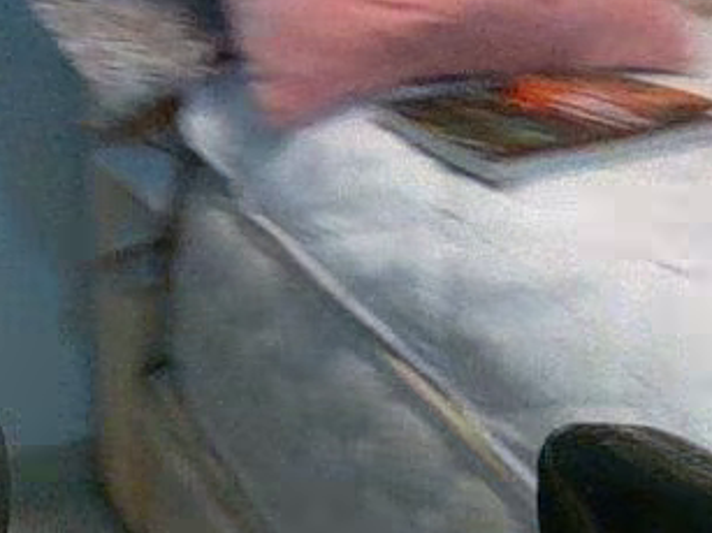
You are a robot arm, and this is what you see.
Of the two, the point at (397, 531) and the point at (634, 364), the farther is the point at (397, 531).
Of the two, the point at (298, 260) and the point at (35, 244), the one nearest the camera is the point at (298, 260).
Of the point at (28, 200) and the point at (332, 207), the one in front from the camera's view is the point at (332, 207).
The segment joining the point at (685, 485) and the point at (634, 364) has a length of 0.390 m.
The image puts the point at (685, 485) at a depth of 0.083 m.
Taking depth into account, the point at (332, 207) and the point at (397, 531) are 0.219 m apart.
